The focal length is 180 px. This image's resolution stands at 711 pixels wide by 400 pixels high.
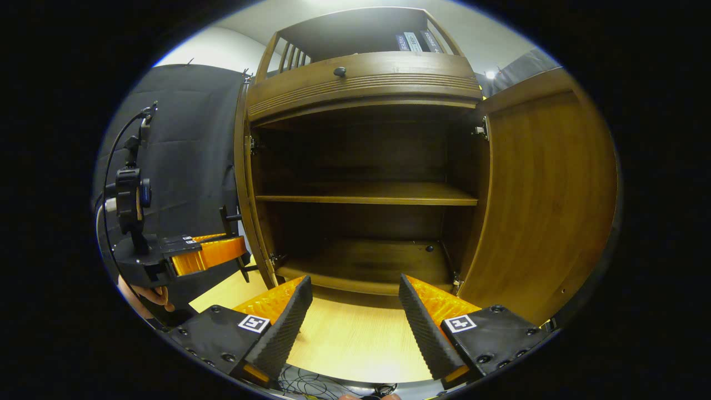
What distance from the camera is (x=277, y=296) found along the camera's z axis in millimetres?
111

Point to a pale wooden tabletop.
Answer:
(355,339)

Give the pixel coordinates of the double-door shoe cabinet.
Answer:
(361,83)

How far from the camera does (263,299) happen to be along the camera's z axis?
0.102 metres

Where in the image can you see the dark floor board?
(366, 261)

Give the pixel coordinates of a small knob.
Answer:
(339, 71)
